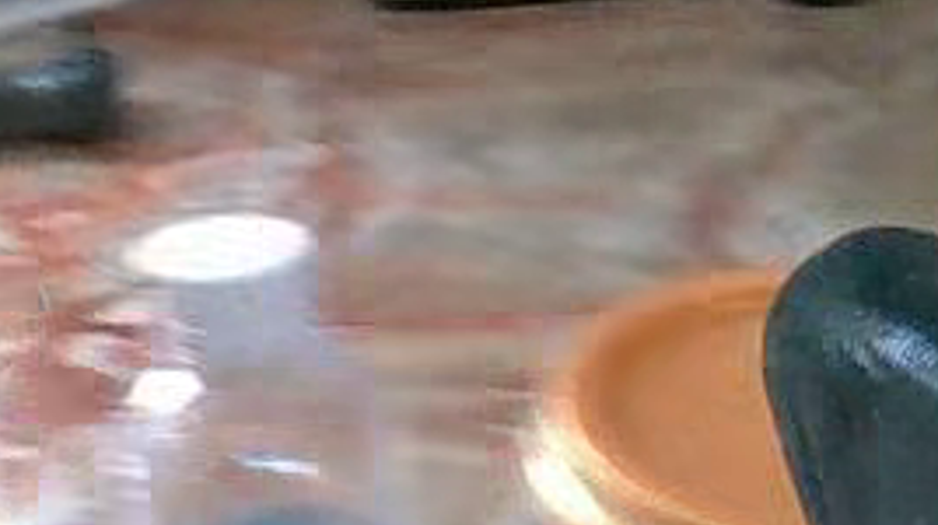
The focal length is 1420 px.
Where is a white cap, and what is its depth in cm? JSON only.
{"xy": [236, 274], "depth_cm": 24.1}
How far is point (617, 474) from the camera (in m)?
0.300
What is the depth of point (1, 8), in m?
1.135
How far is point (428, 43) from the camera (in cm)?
83.2
